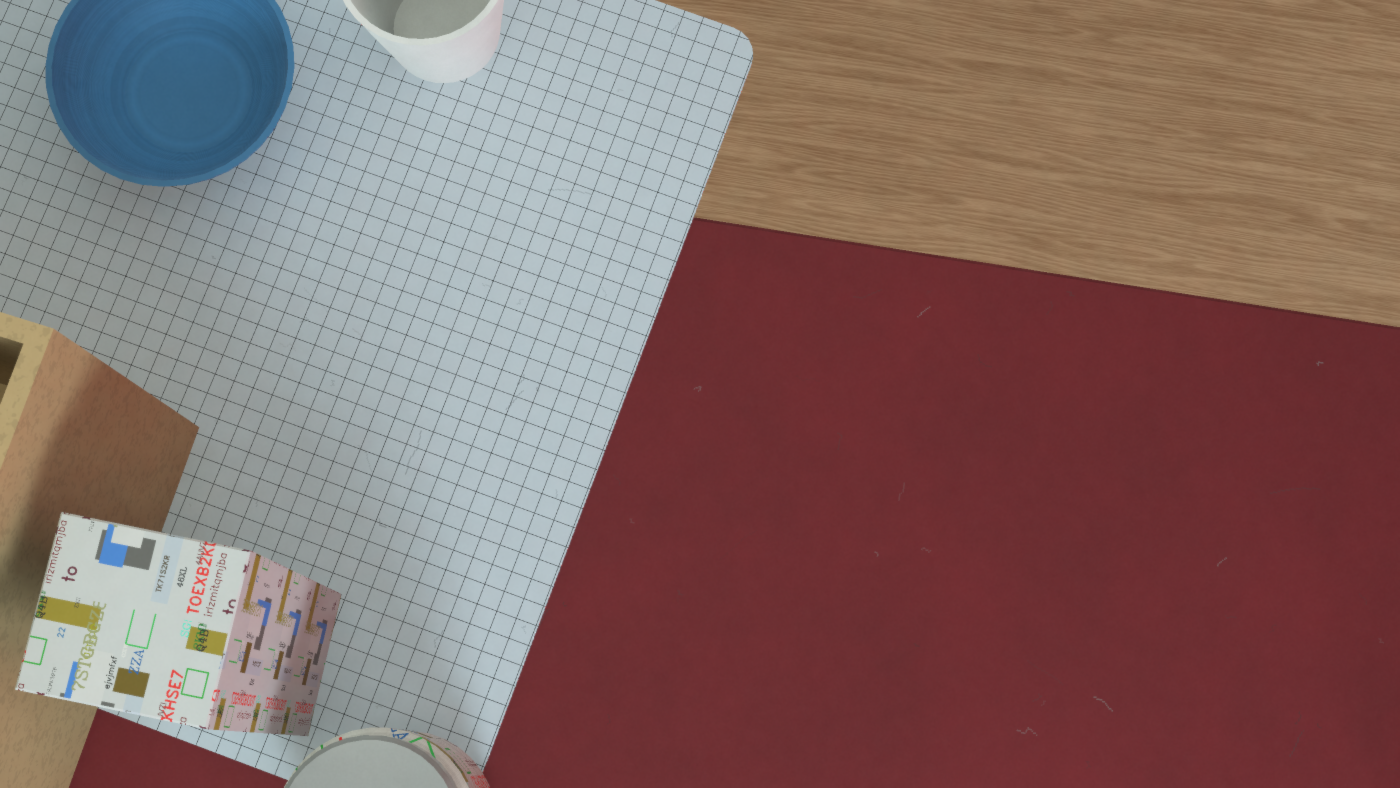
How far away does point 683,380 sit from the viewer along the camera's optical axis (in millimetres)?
959

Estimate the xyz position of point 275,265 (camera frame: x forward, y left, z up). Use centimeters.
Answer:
(96.7, 20.5, 6.2)

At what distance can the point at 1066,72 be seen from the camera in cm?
197.5

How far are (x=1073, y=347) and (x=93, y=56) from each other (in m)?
0.492

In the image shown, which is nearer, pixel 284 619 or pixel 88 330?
pixel 284 619

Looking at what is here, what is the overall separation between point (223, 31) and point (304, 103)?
5.3cm

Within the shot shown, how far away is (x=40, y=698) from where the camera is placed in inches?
33.32

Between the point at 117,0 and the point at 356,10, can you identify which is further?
the point at 117,0

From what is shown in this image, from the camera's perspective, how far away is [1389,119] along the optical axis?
6.454 feet

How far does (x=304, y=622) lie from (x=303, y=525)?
0.087m

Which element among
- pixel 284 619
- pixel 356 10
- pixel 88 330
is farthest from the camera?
pixel 88 330

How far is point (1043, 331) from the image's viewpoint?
0.964 meters

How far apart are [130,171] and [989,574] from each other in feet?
1.466

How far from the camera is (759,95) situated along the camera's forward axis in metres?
1.970

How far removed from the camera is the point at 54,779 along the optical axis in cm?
89.8

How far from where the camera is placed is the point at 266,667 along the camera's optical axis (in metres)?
0.811

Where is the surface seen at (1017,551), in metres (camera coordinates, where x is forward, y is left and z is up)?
(0.945, -0.150, -0.074)

